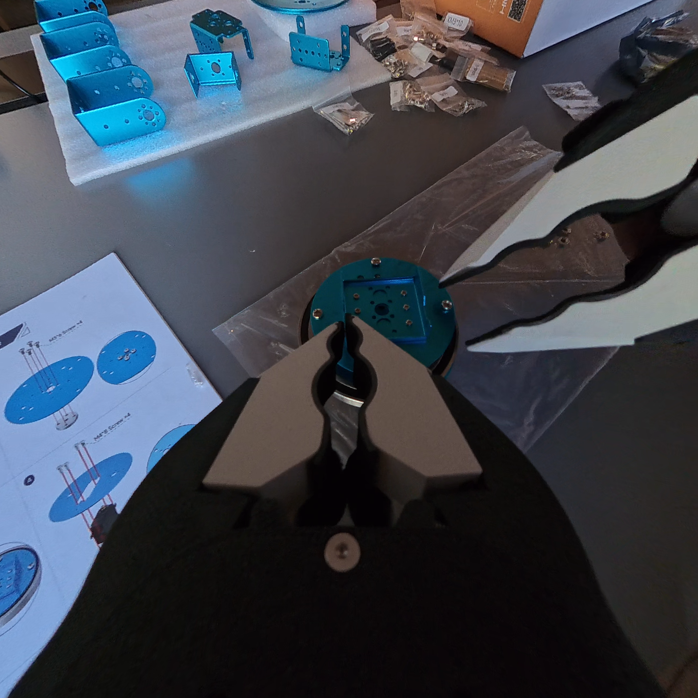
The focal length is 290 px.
The estimated depth of the spot at pixel (465, 327) from the camera is 189 millimetres.
Looking through the camera, the spot at pixel (282, 563) is about 48 millimetres away.
In this image, the spot at pixel (128, 438) is behind the spot at pixel (288, 525) by roughly 109 millimetres.
In camera coordinates, the spot at pixel (697, 625) has a depth of 130 millimetres.
